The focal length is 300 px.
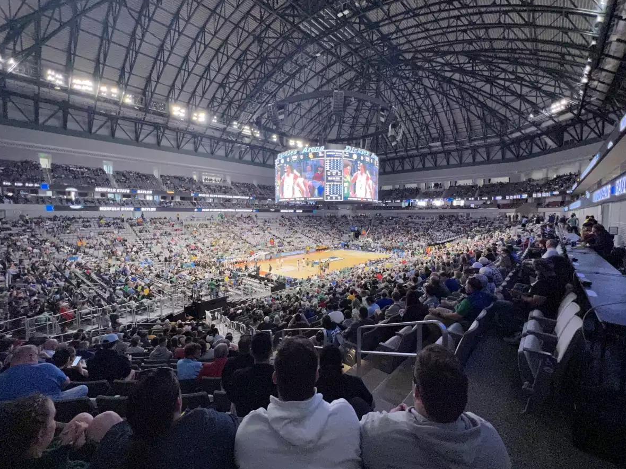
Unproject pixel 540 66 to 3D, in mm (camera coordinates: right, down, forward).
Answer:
(17511, -12937, 22684)

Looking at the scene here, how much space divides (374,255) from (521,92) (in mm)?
24538

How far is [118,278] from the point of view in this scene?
19078 millimetres

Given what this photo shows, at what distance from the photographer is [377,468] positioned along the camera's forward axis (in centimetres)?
157

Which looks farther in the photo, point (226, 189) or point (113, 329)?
point (226, 189)

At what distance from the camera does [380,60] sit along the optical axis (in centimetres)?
2933

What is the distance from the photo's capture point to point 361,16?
2265 cm

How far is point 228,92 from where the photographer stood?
3317 cm

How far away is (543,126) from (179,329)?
151 feet

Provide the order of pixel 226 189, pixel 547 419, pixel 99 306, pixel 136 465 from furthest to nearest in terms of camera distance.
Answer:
1. pixel 226 189
2. pixel 99 306
3. pixel 547 419
4. pixel 136 465

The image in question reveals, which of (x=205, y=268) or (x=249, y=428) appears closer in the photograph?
(x=249, y=428)

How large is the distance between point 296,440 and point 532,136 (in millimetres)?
51497

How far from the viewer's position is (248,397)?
2600 mm

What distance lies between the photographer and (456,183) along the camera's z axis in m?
54.4

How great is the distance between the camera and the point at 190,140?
44.5 metres

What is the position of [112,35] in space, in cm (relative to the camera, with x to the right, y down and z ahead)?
(-1625, -1611, 2450)

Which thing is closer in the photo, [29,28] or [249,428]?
[249,428]

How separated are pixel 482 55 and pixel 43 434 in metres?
33.4

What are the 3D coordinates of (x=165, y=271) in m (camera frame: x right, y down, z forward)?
(-11.06, 2.80, 22.73)

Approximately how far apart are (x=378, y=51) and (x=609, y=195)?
23.3m

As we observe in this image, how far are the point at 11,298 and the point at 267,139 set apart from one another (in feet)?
125

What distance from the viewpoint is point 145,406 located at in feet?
5.01

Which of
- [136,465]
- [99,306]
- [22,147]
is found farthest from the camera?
[22,147]
